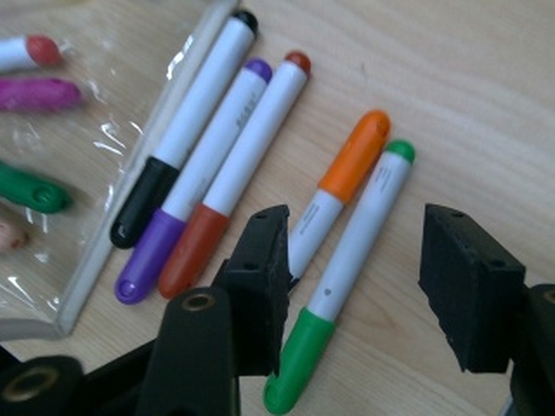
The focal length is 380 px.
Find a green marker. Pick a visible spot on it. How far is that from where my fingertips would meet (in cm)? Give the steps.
Where the fingertips would meet: at (353, 230), depth ≈ 11.2 cm
Green marker: at (0, 179), depth ≈ 18.7 cm
Ahead = object depth - fingertip depth = 18.7 - 11.2 = 7.5 cm
Right of the fingertips ≈ -17.0 cm
Down from the fingertips ≈ -2.1 cm
Distance = √(ahead² + right² + down²) = √(7.5² + (-17.0)² + (-2.1)²) = 18.7 cm
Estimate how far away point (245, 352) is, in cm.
7.6
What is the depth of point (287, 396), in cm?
16.2
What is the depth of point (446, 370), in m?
0.170
